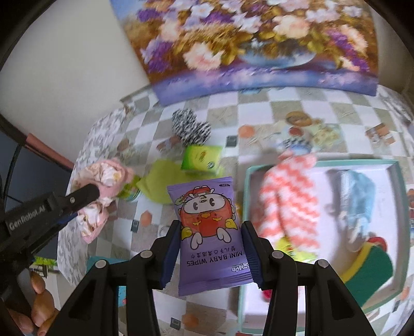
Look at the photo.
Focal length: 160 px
(1) Is the purple baby wipes pack at (x=210, y=232) nearer the camera than the orange-white checked cloth at (x=290, y=201) is? Yes or no?
Solution: Yes
(2) Is the spot at (x=262, y=132) nearer the camera than the spot at (x=104, y=146) is? Yes or no?
Solution: Yes
(3) Is the spot at (x=92, y=77) nearer the camera than the spot at (x=260, y=261) is? Yes or no?
Solution: No
(4) Is the spot at (x=170, y=118) nearer the camera than the spot at (x=223, y=67) is? Yes or no?
Solution: No
